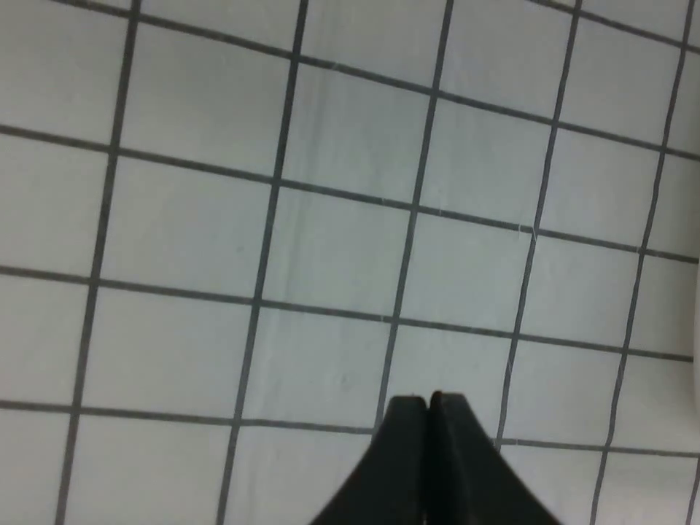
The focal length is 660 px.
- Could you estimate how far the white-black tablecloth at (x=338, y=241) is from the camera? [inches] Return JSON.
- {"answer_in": 8.8}
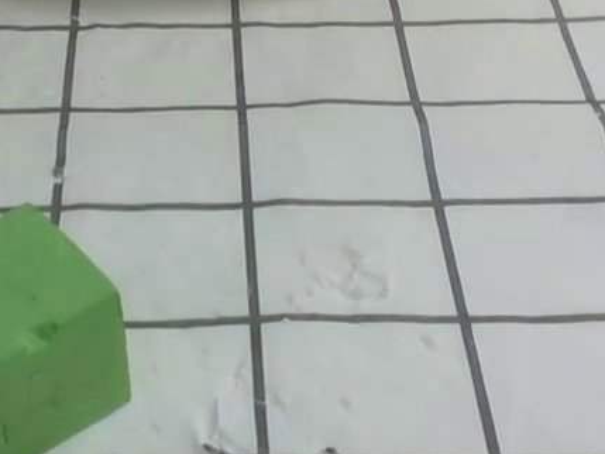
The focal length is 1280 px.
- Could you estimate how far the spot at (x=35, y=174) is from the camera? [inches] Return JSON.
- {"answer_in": 12.8}
